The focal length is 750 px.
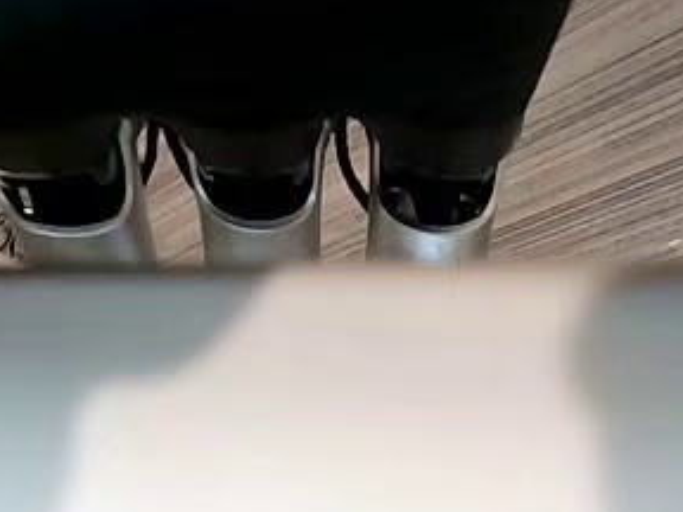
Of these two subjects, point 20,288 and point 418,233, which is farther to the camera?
point 418,233

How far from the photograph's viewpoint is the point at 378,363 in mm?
63

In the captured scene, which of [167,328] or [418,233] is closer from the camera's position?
[167,328]

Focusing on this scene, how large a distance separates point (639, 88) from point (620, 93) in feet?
0.075

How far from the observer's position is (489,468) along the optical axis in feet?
0.178

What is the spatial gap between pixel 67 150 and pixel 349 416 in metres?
0.054

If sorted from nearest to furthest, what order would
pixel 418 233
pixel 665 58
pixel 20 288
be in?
1. pixel 20 288
2. pixel 418 233
3. pixel 665 58

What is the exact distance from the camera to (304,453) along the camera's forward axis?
60 mm

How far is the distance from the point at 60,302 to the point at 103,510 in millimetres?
22

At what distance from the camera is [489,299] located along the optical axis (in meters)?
0.063

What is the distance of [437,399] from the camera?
0.059 metres

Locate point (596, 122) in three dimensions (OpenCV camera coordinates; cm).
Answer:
(25.9, -13.6, 76.5)

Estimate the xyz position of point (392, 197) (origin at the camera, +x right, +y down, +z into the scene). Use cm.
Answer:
(0.7, -0.8, 10.6)

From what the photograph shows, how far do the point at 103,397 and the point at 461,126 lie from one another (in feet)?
0.143

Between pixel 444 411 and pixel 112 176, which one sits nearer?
pixel 444 411

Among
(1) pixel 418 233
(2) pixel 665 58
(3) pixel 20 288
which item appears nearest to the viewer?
(3) pixel 20 288

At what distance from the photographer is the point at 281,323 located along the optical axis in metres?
0.068

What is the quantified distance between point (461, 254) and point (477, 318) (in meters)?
0.051

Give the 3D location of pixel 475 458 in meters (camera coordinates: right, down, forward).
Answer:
(0.010, 0.015, 0.055)

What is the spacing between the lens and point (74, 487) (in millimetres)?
66

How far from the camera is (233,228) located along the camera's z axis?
12.8 cm

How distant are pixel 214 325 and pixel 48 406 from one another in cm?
1.6

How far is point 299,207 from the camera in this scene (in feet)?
0.425
